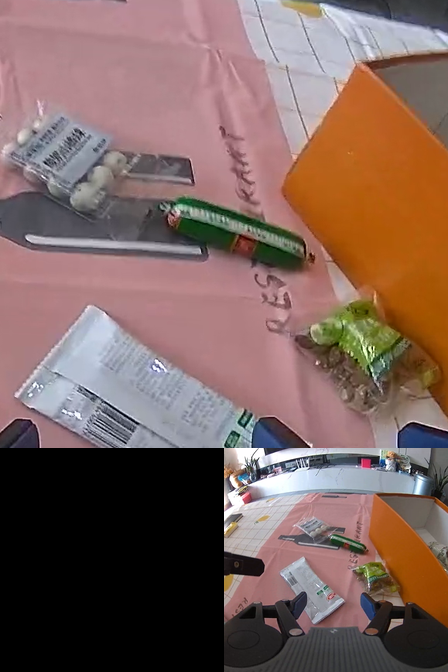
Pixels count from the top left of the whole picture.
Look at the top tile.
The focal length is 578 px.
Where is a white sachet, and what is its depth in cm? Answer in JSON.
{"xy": [150, 418], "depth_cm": 26.5}
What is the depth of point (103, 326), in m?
0.289
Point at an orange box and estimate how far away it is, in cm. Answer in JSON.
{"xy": [443, 248], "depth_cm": 28.5}
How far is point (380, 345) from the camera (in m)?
0.294
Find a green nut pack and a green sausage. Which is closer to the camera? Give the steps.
Green nut pack: pixel (362, 353), depth ≈ 29.0 cm
Green sausage: pixel (236, 230), depth ≈ 32.6 cm
Comparison: 29.0 < 32.6
Answer: green nut pack
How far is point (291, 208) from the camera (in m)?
0.376
